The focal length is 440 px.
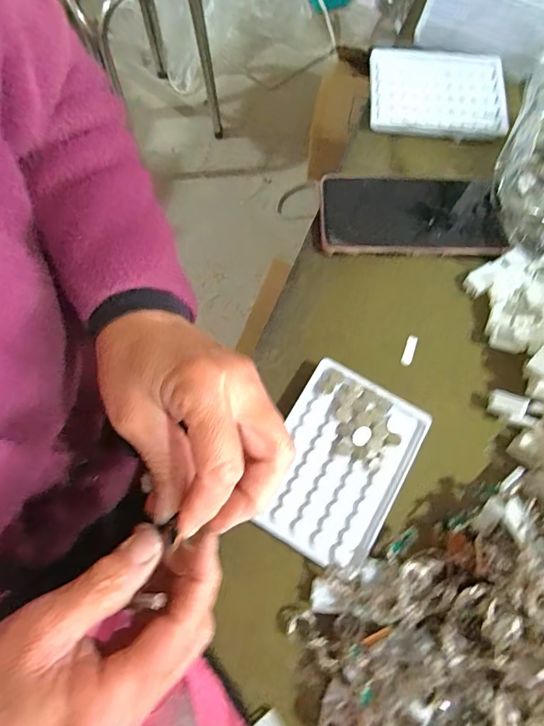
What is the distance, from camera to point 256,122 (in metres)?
1.34

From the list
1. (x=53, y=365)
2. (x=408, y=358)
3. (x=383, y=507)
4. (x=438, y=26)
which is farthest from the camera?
(x=438, y=26)

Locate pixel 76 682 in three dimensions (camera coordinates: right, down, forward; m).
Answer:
(-0.085, 0.138, 0.191)

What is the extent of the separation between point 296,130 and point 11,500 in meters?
1.28

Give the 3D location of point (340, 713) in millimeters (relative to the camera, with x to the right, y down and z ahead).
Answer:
(43, 219, 276)

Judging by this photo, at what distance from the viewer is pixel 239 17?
4.536 feet

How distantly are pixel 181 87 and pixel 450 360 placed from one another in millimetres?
1402

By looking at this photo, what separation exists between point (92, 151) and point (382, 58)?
0.33 metres

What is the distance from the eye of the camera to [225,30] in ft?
4.56

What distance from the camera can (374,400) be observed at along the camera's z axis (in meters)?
0.33

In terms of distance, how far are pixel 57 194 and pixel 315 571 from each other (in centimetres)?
30.0

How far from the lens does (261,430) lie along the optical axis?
9.02 inches

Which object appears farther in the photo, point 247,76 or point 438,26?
point 247,76

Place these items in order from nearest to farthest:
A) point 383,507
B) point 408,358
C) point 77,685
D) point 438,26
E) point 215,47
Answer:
point 77,685 → point 383,507 → point 408,358 → point 438,26 → point 215,47

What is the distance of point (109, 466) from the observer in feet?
1.32

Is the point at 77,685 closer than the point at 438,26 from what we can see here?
Yes

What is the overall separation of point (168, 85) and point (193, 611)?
1.61m

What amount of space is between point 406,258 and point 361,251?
0.04 metres

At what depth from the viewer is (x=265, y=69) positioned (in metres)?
1.41

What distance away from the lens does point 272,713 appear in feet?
0.93

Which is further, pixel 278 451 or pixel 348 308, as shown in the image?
pixel 348 308

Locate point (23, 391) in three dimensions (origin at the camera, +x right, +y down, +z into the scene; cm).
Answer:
(-14.6, 1.7, 25.8)

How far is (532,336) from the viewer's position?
1.127 ft
